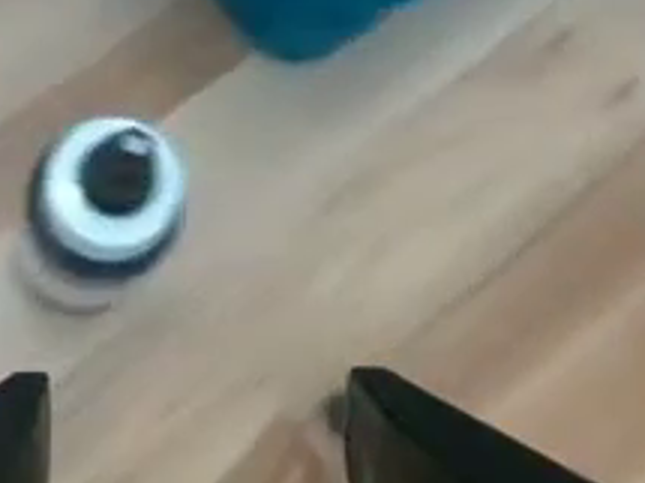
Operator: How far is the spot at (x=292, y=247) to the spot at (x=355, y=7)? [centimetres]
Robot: They're about 8.3 centimetres apart.
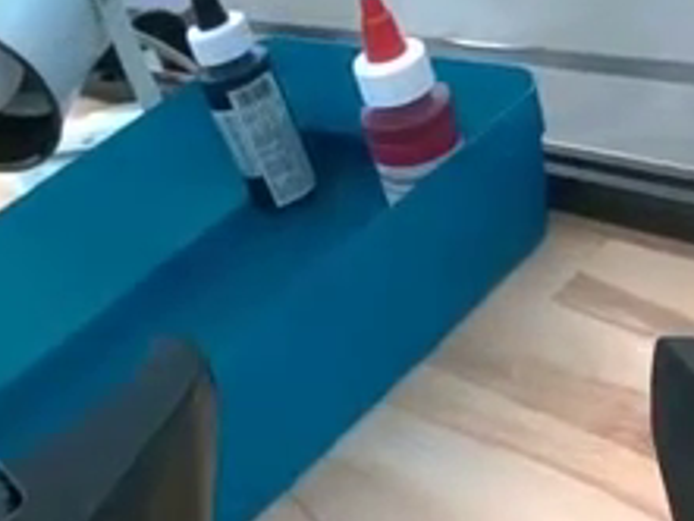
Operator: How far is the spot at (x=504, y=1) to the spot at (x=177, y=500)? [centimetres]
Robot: They're about 283.3 centimetres apart.
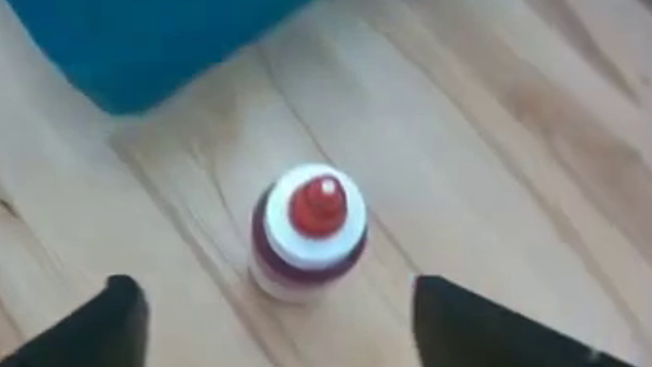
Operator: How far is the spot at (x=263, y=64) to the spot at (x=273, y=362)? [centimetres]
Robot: They're about 13.3 centimetres apart.
